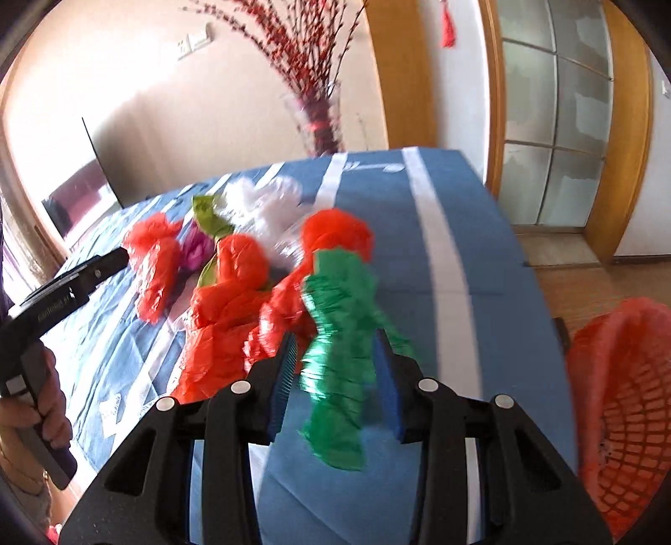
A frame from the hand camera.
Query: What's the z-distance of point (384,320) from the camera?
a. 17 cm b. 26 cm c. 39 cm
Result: a
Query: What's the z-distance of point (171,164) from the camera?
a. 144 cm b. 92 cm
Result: b
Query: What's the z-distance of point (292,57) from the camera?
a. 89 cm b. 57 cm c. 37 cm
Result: c
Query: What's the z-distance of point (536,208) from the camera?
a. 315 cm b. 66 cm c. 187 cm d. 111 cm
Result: d
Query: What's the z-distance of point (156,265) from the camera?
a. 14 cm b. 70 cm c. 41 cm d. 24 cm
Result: d
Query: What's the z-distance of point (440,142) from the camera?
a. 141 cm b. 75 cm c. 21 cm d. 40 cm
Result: b
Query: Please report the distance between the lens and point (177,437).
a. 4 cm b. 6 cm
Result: b
